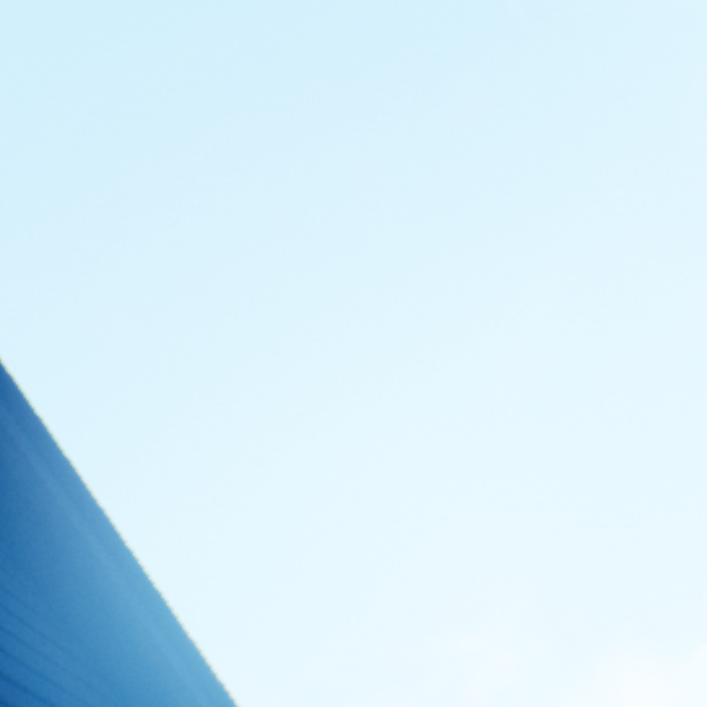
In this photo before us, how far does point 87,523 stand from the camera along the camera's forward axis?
4584 millimetres

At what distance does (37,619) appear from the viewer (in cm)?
428

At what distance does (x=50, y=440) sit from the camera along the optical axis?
460cm

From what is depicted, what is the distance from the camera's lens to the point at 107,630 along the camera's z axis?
4.57 metres

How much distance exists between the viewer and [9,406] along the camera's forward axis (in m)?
4.58

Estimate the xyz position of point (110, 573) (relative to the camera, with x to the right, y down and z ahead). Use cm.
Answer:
(-126, 120, 441)

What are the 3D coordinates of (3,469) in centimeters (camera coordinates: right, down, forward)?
(-180, 67, 456)

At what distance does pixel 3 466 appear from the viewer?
4.56 metres

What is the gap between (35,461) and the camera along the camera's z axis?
4.44 m

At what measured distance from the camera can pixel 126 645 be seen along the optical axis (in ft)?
15.0

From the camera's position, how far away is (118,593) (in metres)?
4.39

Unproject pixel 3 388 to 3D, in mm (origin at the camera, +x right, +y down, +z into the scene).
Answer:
(-1763, 252, 4579)
